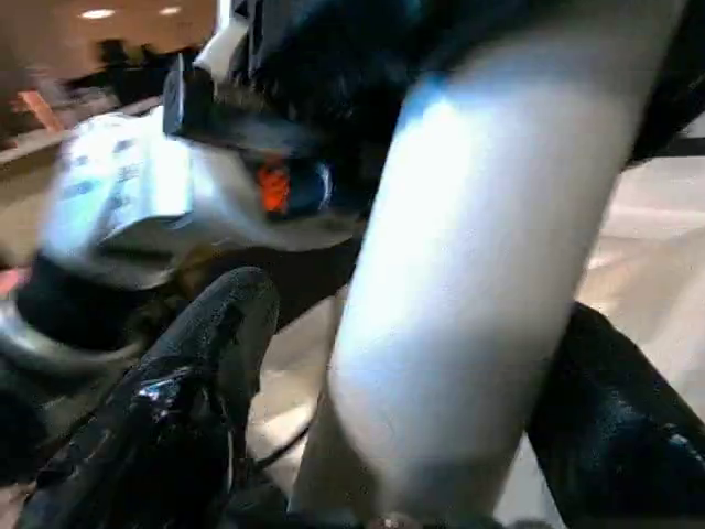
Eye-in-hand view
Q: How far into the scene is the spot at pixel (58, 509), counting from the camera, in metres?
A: 0.052 m.
